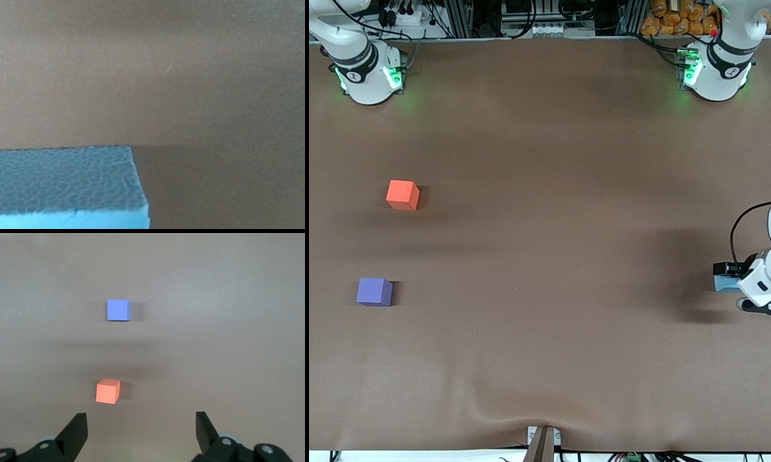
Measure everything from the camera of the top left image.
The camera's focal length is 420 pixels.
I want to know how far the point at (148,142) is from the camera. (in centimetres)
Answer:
17.6 centimetres.
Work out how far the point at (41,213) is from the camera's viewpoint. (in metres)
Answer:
0.113 metres.
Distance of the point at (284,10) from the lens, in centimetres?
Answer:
17.1 centimetres.
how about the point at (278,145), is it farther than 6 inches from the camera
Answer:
Yes.
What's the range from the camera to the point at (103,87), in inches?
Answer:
6.5 inches.
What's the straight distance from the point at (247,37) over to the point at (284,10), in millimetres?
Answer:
16 millimetres.
